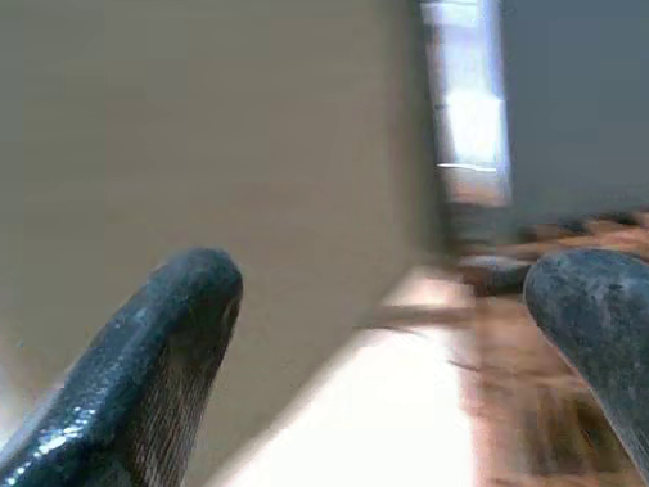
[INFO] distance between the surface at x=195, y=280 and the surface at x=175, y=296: 0.8 cm.
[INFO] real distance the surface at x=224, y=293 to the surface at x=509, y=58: 41.0 cm.
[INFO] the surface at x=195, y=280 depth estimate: 8.7 cm.
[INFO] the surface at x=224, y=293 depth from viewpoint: 9.6 cm.
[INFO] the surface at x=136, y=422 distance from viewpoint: 6.3 cm.
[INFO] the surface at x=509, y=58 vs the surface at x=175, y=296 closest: The surface at x=175, y=296.
